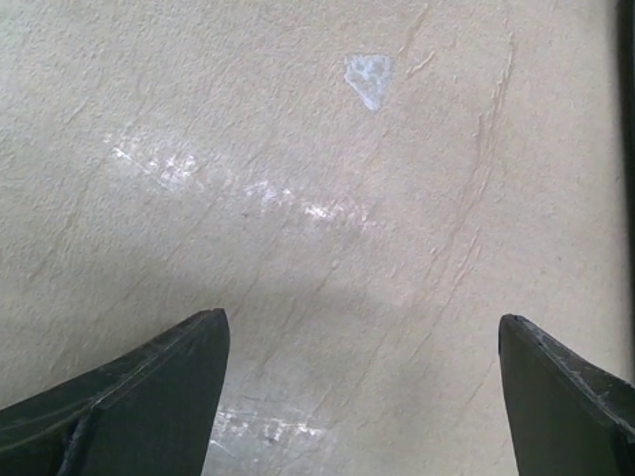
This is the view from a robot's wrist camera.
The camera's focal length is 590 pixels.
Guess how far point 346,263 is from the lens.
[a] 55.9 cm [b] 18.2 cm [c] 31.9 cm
b

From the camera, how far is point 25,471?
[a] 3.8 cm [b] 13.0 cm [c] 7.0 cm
c

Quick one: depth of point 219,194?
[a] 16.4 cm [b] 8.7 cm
a

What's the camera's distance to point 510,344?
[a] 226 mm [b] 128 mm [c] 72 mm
b

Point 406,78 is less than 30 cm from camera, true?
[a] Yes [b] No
a

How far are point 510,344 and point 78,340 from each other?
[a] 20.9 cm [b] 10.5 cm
b

